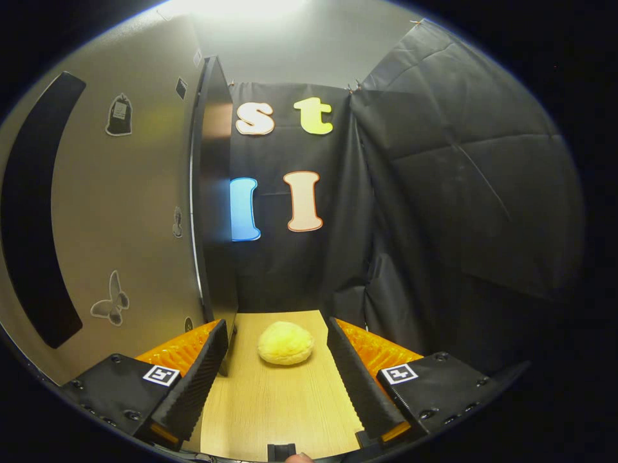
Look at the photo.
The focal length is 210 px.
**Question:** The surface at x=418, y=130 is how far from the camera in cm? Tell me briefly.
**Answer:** Approximately 52 centimetres.

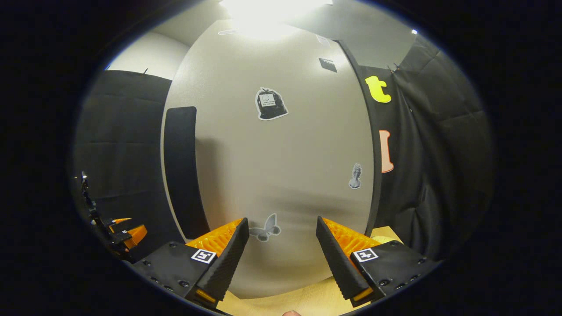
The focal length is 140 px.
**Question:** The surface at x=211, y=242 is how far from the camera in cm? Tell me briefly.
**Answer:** Approximately 8 centimetres.

